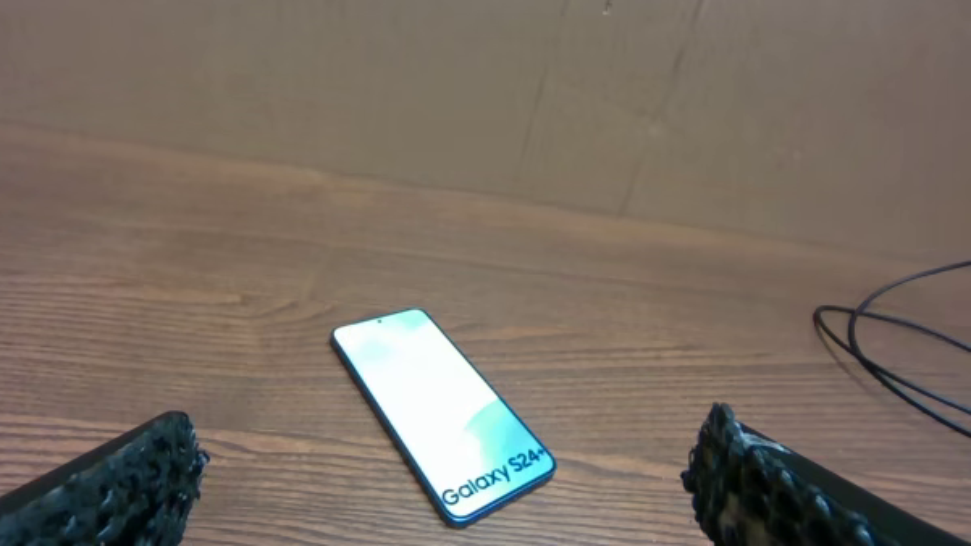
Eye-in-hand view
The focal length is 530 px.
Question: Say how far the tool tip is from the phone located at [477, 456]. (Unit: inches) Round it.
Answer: Around 8 in

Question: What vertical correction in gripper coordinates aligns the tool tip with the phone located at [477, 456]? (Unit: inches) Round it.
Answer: Down by 6 in

